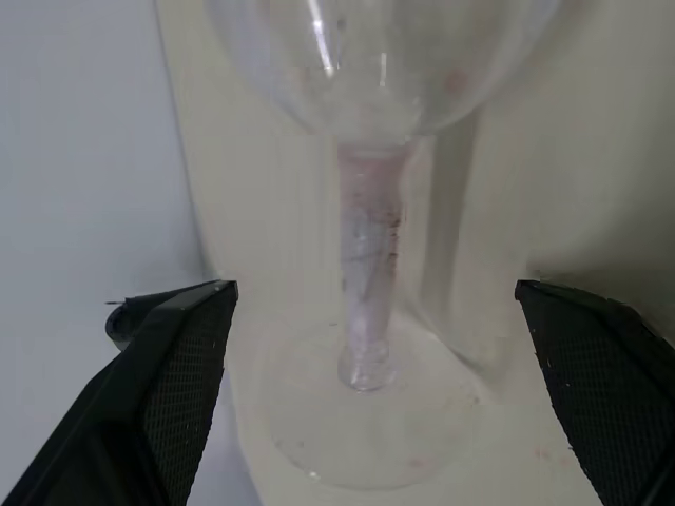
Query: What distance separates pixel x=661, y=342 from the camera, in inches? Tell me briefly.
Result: About 2.6 inches.
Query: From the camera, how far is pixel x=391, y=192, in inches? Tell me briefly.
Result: Depth: 3.9 inches.
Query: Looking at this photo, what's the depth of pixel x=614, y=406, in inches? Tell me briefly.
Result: Estimated at 2.7 inches.
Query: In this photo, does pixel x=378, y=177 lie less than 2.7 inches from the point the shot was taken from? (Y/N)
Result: N
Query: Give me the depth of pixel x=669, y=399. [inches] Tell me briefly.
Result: Its depth is about 2.3 inches.
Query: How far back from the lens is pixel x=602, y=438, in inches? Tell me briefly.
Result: It's roughly 2.8 inches from the lens.
